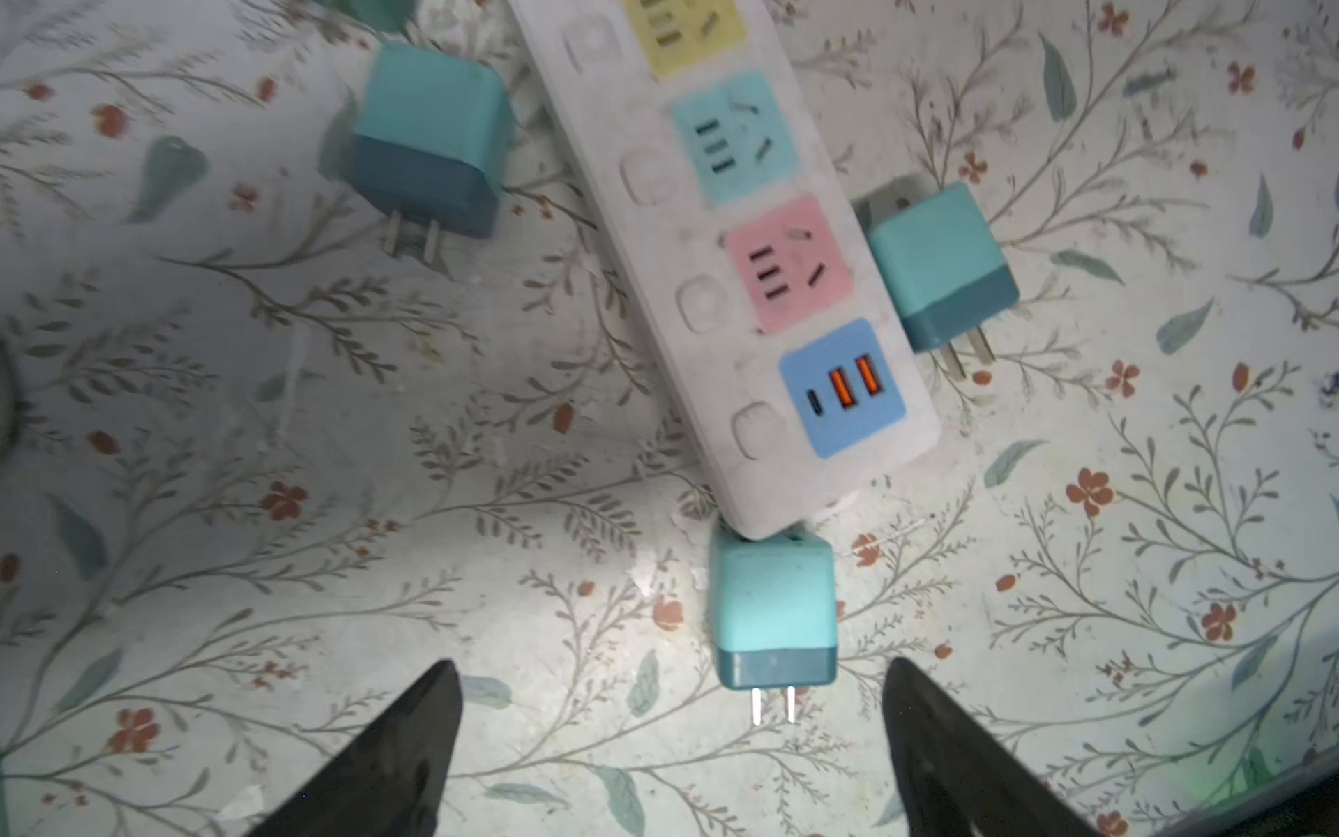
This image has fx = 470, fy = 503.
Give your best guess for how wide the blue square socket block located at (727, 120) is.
To fit around the blue square socket block located at (727, 120), the fingers should spread 1.3 in.
